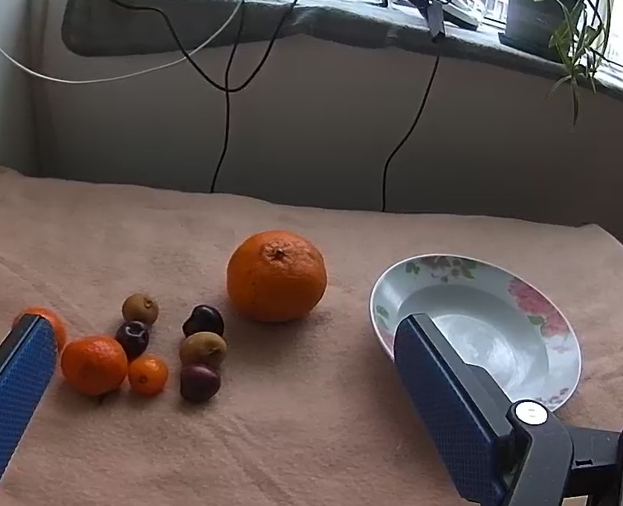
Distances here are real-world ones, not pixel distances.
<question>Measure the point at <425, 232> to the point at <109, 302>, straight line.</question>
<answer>roughly 329 mm</answer>
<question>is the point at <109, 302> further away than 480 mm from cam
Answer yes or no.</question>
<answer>no</answer>
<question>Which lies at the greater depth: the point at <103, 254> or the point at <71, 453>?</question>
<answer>The farther one is the point at <103, 254>.</answer>
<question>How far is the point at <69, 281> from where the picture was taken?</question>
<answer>The camera is 319 mm from the point at <69, 281>.</answer>
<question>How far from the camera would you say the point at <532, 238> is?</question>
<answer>Around 521 mm.</answer>
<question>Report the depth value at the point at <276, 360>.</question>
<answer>309 mm from the camera.</answer>
